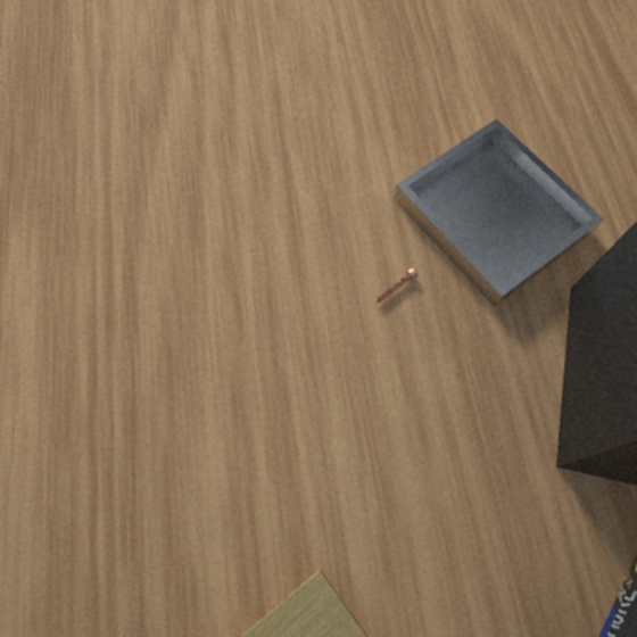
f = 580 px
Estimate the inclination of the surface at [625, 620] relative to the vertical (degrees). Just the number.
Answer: 49
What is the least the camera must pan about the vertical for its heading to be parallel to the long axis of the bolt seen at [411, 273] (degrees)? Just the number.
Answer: 51
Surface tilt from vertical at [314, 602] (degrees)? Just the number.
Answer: 90
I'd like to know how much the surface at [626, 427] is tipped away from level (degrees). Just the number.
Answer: 90
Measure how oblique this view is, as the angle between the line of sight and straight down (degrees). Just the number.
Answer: 21
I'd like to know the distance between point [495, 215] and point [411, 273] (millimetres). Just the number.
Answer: 57
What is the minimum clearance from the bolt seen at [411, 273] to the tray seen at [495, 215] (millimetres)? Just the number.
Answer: 20
